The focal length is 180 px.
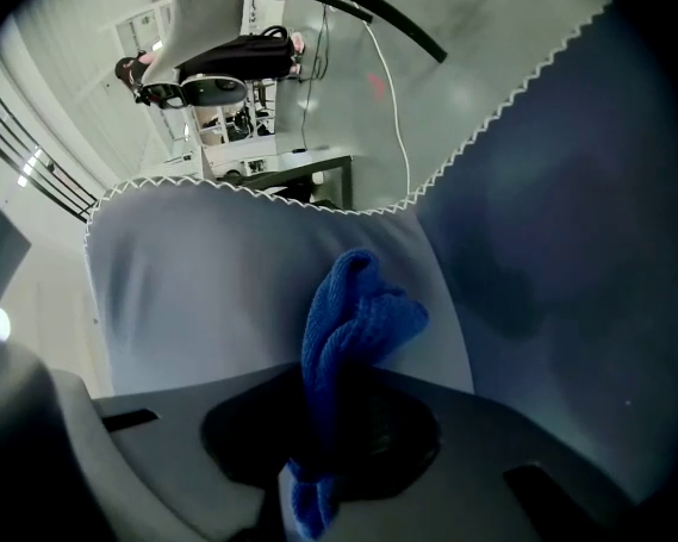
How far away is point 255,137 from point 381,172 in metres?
2.582

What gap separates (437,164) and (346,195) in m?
0.618

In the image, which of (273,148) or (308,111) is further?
(273,148)

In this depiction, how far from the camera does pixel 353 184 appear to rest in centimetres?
98.1

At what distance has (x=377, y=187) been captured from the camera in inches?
31.79

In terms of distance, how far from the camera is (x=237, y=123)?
1.980 m

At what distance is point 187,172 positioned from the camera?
6.434 ft

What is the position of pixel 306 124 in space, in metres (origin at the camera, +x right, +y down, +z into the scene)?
(-0.259, -1.253, 1.284)

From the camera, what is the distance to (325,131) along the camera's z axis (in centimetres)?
105.8

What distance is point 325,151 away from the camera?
115.4 centimetres

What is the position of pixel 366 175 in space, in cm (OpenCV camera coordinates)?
(14.1, -48.0, 84.8)

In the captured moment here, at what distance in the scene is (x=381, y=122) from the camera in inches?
24.61

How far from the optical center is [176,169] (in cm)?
184.5

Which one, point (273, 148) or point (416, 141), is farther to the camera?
point (273, 148)

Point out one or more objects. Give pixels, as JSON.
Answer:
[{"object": "blue cloth", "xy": [350, 322]}]

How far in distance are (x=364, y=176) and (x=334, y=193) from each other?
39.9 cm

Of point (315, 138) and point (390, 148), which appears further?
point (315, 138)

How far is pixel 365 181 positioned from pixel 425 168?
0.392m
